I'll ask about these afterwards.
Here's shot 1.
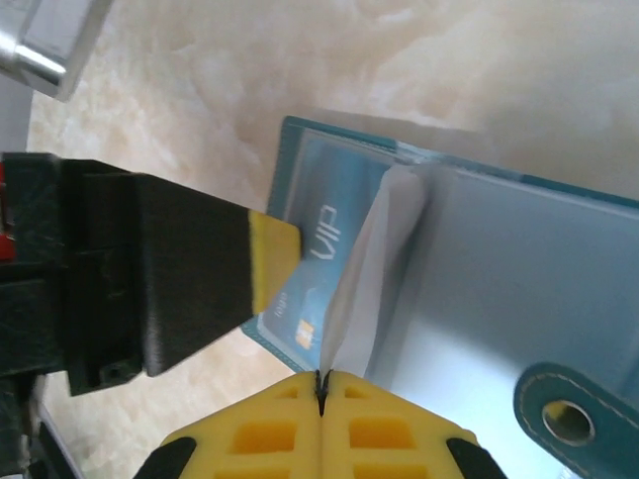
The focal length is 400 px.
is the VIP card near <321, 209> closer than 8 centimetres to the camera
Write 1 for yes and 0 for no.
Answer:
0
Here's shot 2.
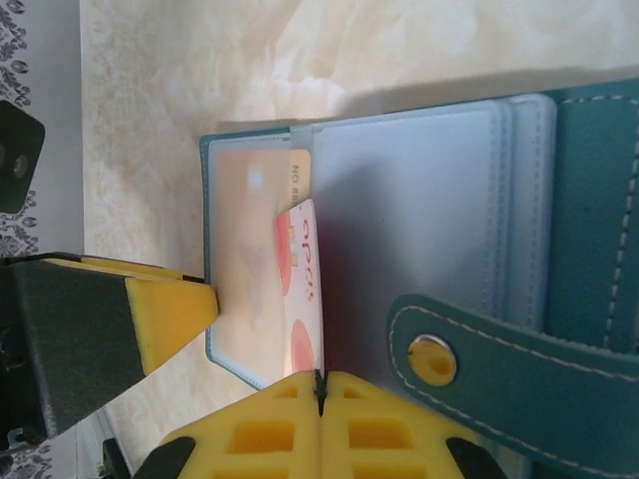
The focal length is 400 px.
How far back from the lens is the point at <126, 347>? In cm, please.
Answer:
~13.7 centimetres
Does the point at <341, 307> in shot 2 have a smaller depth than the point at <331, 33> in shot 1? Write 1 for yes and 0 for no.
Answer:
1
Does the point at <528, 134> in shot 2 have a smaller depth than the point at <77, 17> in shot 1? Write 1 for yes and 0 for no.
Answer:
1
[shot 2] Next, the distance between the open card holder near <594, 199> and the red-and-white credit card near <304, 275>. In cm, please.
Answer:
~6.6 centimetres
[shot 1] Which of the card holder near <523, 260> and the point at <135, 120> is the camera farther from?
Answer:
the point at <135, 120>
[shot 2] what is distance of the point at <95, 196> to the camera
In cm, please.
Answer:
~38.3 centimetres
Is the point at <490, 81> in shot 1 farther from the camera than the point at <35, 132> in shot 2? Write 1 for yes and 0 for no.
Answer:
0
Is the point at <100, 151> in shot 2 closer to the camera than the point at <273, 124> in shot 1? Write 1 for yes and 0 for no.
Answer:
0
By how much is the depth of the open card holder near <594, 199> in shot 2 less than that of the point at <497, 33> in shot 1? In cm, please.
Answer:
5.7 centimetres
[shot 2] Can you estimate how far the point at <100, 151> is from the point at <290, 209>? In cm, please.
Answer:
~31.1 centimetres
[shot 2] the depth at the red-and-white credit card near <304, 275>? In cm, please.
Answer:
~10.6 centimetres
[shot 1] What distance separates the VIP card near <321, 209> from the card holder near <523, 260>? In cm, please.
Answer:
~7.5 centimetres
